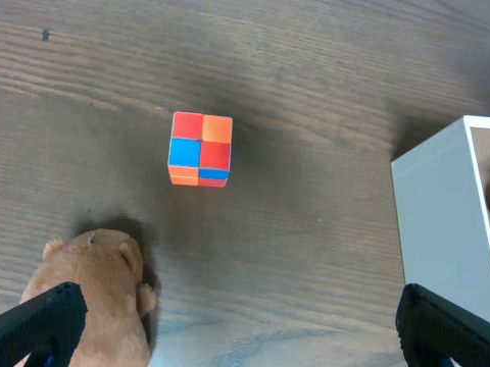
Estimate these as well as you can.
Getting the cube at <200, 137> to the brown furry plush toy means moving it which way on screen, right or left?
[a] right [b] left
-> [b]
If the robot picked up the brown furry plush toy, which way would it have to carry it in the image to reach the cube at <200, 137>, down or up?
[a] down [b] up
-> [b]
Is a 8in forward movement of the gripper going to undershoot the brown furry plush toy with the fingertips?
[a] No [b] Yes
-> [a]
